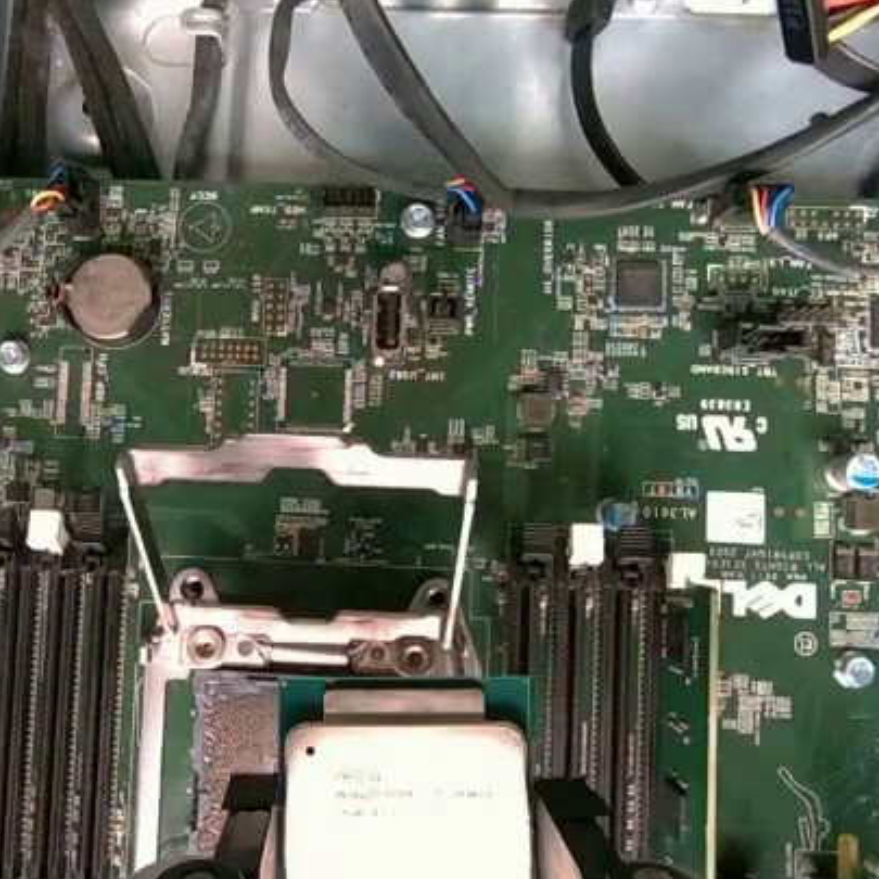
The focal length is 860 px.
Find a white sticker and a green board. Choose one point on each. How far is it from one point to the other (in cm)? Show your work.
White sticker: pixel (736, 515), depth ≈ 19.3 cm
Green board: pixel (556, 359), depth ≈ 19.8 cm
Difference in the image plane ≈ 5.3 cm
Depth difference = 19.8 - 19.3 = 0.5 cm
Straight-line distance = √(difference in the image plane² + depth difference²) = √(5.3² + 0.5²) = 5.3 cm
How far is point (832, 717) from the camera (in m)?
0.188
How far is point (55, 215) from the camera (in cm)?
20.6
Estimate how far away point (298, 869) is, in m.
0.139
